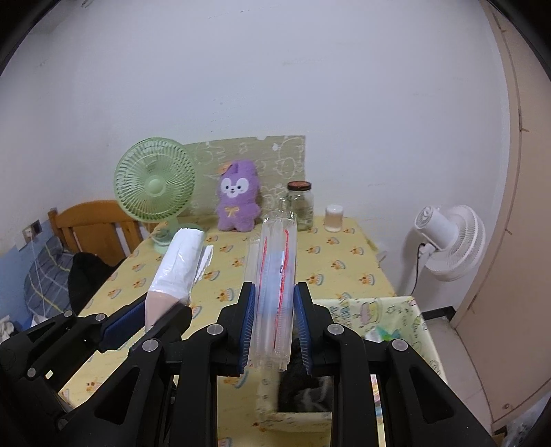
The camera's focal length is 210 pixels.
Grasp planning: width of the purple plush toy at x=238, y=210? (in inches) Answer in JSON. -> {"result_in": 4.7}
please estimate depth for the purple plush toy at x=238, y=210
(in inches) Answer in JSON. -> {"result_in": 24.6}
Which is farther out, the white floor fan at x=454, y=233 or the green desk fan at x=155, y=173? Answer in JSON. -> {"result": "white floor fan"}
